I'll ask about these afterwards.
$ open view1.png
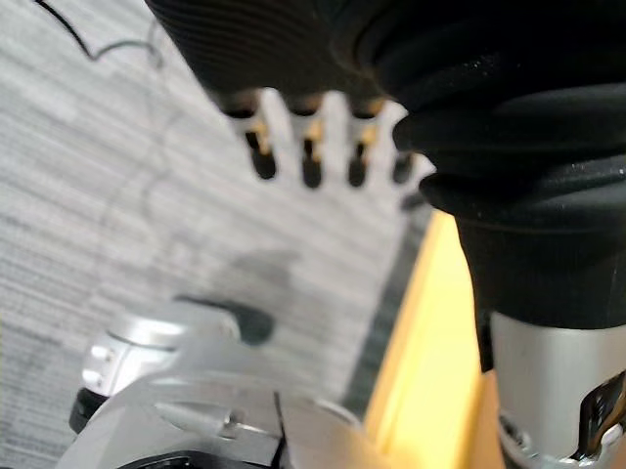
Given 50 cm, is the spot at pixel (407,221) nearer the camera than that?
No.

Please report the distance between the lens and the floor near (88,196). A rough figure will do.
45 cm.

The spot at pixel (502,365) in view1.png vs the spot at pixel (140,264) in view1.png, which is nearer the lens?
The spot at pixel (502,365) in view1.png.

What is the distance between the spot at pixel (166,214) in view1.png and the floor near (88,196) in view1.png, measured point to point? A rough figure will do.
11 cm.

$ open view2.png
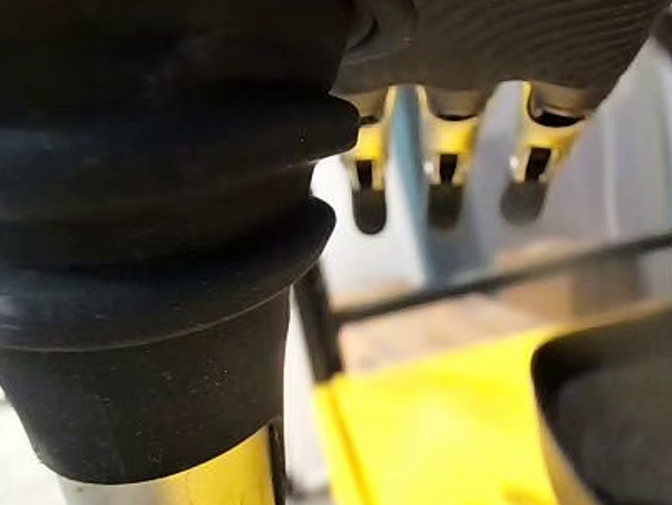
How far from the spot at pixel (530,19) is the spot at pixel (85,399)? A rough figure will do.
8 cm.

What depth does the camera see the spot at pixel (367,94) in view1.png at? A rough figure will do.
9 cm.

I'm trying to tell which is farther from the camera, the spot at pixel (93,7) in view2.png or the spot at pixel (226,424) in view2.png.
The spot at pixel (226,424) in view2.png.

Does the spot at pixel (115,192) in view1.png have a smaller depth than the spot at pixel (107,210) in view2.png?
No.

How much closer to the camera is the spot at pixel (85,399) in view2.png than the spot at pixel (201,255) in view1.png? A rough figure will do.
46 cm.

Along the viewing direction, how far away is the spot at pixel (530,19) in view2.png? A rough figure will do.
7 cm.

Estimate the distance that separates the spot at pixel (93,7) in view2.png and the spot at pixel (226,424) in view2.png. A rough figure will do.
5 cm.

